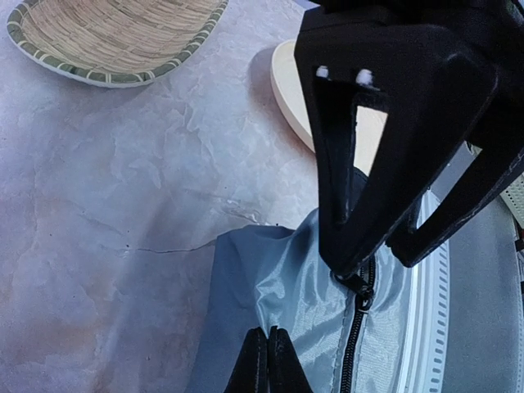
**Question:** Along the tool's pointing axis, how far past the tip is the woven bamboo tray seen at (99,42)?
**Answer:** Approx. 17.5 centimeters

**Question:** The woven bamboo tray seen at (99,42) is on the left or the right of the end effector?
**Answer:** Left

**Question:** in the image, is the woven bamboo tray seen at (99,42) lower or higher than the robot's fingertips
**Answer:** Higher

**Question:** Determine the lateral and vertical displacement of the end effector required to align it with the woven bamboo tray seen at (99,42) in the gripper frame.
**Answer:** Left 14.2 centimeters; up 12.0 centimeters

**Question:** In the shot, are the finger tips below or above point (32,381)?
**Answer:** Above

